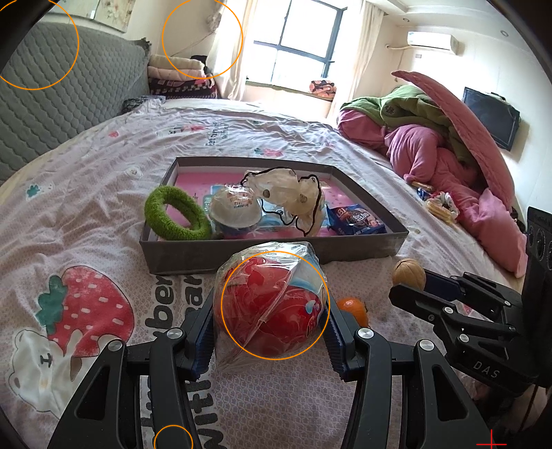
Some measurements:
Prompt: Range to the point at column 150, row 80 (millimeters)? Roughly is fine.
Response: That's 1199mm.

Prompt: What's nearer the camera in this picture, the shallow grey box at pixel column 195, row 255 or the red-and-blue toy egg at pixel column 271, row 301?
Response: The red-and-blue toy egg is nearer the lens.

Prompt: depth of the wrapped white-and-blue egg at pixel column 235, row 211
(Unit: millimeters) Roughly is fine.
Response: I'd estimate 184mm.

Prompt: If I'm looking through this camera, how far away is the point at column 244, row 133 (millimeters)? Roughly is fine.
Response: Maybe 584mm.

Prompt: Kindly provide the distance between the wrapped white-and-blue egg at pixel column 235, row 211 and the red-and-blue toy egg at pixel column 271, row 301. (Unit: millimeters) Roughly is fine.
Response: They're about 124mm apart.

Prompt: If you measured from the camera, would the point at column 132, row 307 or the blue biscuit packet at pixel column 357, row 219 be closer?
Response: That's the point at column 132, row 307.

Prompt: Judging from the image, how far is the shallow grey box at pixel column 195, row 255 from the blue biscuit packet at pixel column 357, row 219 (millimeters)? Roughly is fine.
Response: Roughly 181mm in a straight line.

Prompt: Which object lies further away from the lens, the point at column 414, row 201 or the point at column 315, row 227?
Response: The point at column 414, row 201 is farther.

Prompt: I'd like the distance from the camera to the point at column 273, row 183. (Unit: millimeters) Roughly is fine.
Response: I'd say 190mm.

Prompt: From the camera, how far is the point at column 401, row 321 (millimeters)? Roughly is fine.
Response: About 171mm.

